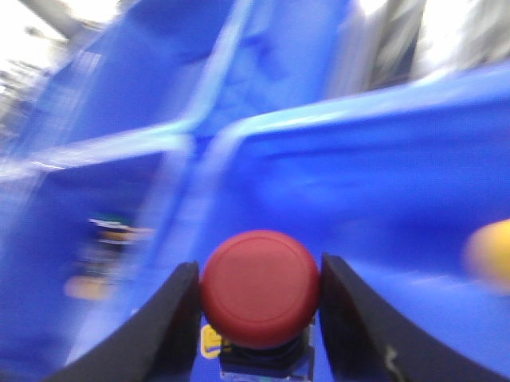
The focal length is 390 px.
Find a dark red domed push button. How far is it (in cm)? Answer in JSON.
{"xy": [259, 282], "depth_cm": 10.9}
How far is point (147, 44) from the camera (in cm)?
69.9
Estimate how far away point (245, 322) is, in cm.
10.3
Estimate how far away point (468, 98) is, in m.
0.155
